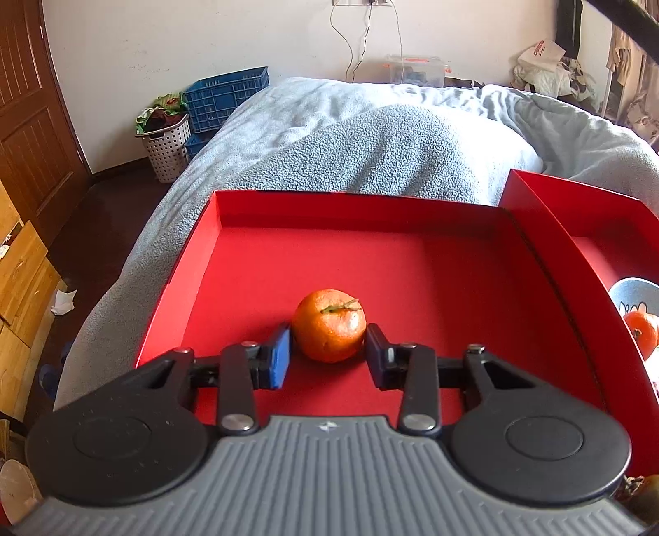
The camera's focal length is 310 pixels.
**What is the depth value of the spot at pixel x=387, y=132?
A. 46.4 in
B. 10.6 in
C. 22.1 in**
B

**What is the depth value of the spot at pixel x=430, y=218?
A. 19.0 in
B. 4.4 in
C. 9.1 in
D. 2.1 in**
C

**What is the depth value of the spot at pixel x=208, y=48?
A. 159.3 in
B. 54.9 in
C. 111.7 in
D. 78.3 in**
B

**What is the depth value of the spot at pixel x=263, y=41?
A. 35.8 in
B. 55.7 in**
B

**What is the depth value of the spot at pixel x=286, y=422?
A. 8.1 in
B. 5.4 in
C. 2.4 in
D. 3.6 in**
C

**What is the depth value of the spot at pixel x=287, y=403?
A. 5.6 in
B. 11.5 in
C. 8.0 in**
A

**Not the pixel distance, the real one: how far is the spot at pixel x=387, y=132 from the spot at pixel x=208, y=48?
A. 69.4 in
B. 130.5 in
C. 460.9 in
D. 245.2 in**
A

